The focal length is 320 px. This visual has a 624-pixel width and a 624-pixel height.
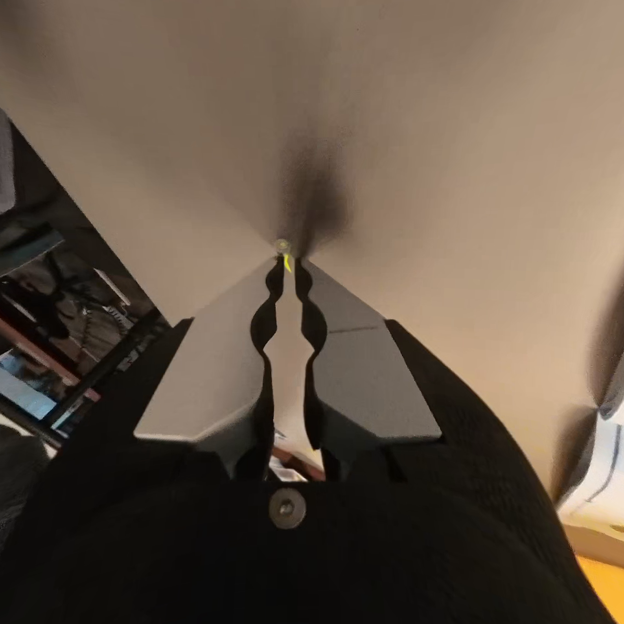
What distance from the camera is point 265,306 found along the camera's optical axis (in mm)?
102

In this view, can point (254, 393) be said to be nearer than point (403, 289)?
Yes

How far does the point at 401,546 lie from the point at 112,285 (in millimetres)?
2588

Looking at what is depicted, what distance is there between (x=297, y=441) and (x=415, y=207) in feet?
1.207

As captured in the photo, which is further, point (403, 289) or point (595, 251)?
point (403, 289)

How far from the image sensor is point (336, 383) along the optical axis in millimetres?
78

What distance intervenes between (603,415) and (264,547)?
0.143m

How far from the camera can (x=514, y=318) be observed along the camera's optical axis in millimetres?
124

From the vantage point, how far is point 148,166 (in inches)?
5.93

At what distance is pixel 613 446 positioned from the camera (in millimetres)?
138

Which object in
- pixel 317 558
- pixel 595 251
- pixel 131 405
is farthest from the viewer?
pixel 595 251

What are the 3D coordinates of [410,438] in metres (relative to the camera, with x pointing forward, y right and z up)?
(0.068, 0.019, -0.025)

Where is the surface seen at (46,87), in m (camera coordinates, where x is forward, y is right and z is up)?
(0.140, -0.132, 0.112)

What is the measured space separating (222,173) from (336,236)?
5.8 centimetres

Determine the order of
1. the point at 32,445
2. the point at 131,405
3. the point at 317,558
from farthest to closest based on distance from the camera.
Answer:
the point at 32,445
the point at 131,405
the point at 317,558

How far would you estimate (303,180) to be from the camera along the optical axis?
0.118m

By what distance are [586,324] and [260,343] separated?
109 millimetres

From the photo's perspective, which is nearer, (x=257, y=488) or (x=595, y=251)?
(x=257, y=488)

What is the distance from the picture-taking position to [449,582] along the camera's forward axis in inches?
1.86

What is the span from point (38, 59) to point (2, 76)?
43 mm

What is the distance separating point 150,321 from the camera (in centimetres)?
133.2

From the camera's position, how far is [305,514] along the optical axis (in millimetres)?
53

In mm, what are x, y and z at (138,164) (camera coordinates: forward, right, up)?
(152, -90, 77)
